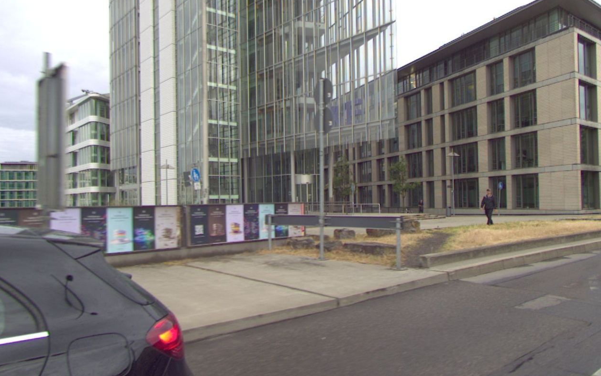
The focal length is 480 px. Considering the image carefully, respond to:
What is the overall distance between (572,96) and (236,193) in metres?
31.1

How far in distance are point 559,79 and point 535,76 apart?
3.04m

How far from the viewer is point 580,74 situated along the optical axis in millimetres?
39968

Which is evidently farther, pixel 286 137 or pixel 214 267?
pixel 286 137

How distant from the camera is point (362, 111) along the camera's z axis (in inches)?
1644

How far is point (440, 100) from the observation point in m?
56.4

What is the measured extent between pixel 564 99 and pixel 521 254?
36016 millimetres

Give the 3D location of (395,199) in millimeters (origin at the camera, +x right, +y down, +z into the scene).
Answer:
(12975, 1604, 66564)

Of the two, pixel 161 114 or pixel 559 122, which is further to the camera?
pixel 161 114

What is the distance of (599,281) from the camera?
334 inches

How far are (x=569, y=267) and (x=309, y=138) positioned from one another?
36.6 m

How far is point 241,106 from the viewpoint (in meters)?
54.7

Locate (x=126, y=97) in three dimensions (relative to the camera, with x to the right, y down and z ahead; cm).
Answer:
(-2335, -1164, 6231)

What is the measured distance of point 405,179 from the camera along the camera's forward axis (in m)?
55.4

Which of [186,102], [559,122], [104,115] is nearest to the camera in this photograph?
[559,122]

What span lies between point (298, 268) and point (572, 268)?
225 inches

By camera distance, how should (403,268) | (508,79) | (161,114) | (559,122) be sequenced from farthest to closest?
(161,114) > (508,79) > (559,122) > (403,268)

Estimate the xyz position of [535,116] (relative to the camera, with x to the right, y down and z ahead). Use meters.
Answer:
(21.07, -6.17, 44.23)

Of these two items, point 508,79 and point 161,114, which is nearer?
point 508,79

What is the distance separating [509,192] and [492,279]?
4141 cm

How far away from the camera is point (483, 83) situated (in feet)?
164

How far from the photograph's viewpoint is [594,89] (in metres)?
43.6

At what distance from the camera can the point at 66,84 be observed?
16.7 feet
